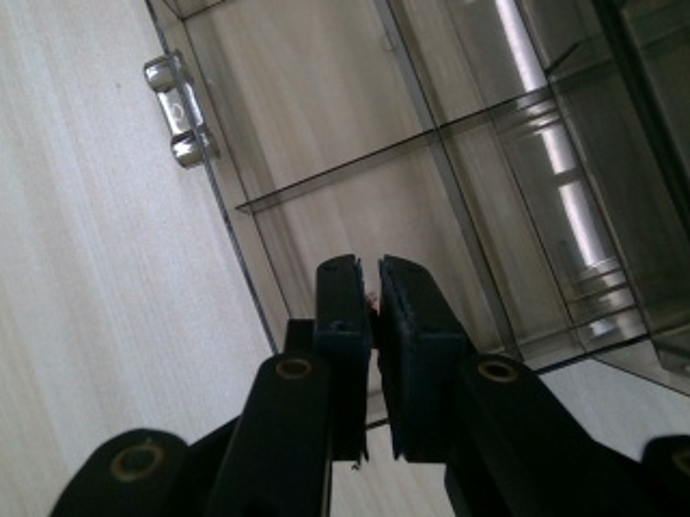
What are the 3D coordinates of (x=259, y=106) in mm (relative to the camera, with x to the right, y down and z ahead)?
(-29, -52, 159)

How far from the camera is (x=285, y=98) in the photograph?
6.26 inches

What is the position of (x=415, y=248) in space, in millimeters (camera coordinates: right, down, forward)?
(23, -3, 159)

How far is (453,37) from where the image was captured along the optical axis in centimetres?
15.7

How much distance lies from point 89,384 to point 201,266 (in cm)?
5.9

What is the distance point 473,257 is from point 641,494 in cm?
11.3

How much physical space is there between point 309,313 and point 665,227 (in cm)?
10.2

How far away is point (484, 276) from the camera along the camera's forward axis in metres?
0.158

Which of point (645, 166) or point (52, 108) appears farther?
point (52, 108)

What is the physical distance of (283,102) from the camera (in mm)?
159

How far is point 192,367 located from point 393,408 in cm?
10.2

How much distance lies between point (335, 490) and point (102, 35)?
17.9 cm

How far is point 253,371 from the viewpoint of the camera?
0.161m

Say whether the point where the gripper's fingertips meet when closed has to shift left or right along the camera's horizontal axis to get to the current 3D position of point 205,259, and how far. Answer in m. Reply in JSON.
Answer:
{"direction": "left", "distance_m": 0.051}

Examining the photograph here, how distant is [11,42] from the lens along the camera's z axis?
0.529 feet

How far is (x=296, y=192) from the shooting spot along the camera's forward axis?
15.8cm

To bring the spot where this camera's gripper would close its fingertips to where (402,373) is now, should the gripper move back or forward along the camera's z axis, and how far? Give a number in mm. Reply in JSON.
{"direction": "back", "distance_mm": 37}

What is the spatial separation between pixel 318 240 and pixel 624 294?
102 millimetres

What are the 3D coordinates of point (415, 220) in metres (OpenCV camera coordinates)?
(0.023, -0.013, 0.158)

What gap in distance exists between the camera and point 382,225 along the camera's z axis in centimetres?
15.9

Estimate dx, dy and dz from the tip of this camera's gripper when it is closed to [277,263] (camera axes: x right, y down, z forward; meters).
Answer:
(-0.026, -0.005, 0.047)

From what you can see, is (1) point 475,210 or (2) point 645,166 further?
(1) point 475,210

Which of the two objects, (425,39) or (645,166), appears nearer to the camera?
(645,166)

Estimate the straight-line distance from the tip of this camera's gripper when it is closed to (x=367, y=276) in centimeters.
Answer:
4.7

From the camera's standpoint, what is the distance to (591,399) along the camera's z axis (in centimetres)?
15.8
